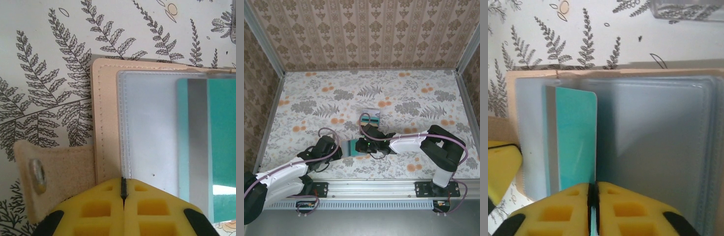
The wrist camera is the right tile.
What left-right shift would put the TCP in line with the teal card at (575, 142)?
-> Left by 0.9cm
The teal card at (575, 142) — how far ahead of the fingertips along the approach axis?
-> 1.8cm
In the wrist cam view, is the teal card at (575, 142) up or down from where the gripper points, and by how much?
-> Up by 1.6cm
